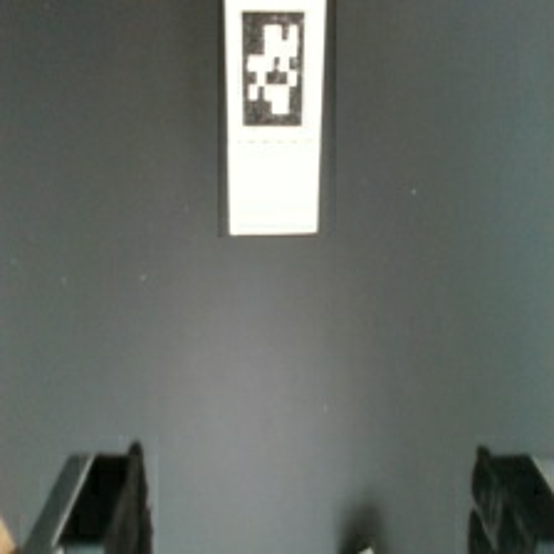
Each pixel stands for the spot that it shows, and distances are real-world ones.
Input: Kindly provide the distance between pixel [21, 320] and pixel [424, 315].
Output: about 18.2 cm
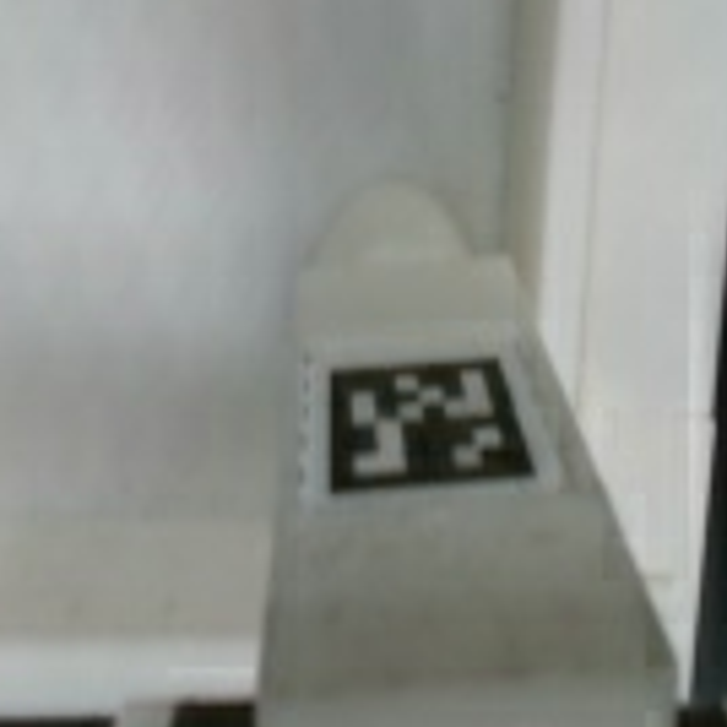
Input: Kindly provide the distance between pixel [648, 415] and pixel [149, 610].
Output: about 8.2 cm
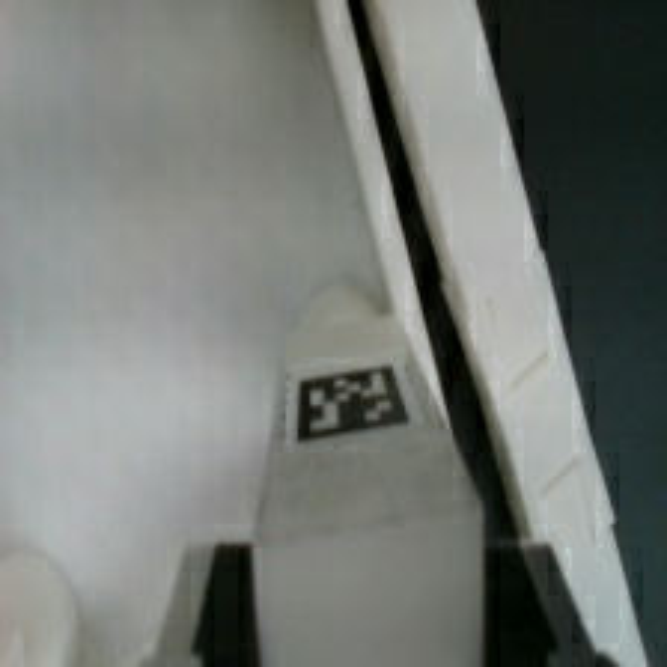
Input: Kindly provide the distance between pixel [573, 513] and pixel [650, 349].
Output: about 5.0 cm
